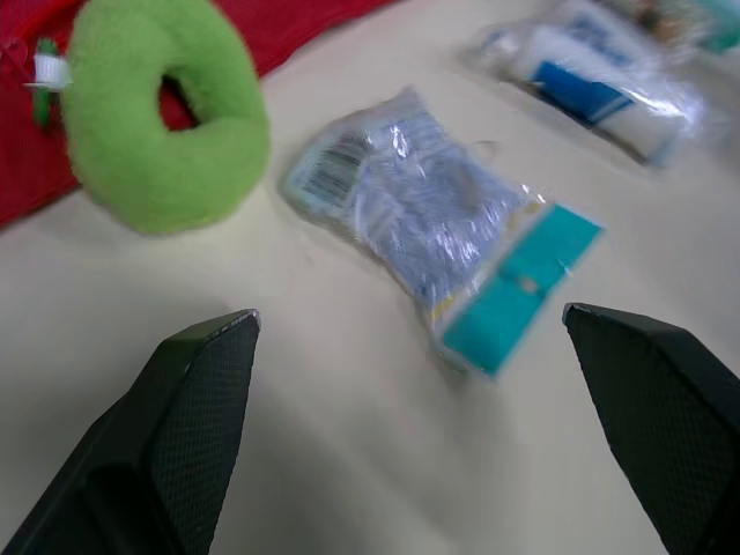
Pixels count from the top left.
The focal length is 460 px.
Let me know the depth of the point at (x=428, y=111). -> approx. 0.182m
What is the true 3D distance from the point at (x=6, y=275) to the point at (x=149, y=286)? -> approx. 0.034m
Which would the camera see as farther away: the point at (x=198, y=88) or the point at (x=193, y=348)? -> the point at (x=198, y=88)
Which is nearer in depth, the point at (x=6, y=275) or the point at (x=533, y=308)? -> the point at (x=6, y=275)
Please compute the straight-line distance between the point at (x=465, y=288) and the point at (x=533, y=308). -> approx. 0.022m
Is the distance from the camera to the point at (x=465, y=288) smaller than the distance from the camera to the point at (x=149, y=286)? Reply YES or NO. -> NO
